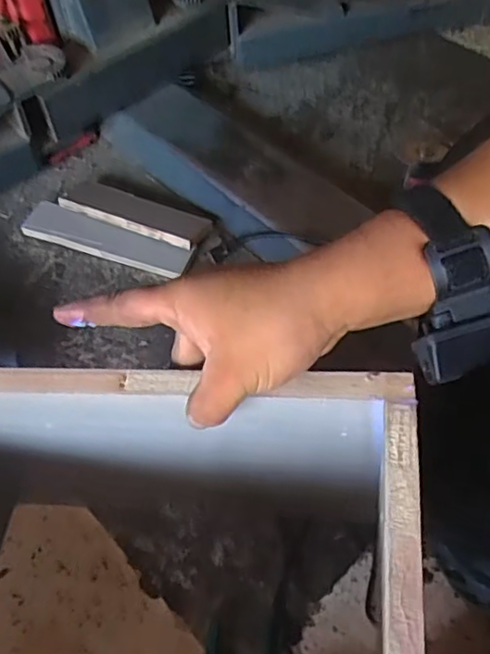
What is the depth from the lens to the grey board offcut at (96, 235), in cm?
99.3
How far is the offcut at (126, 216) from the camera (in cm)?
101.7
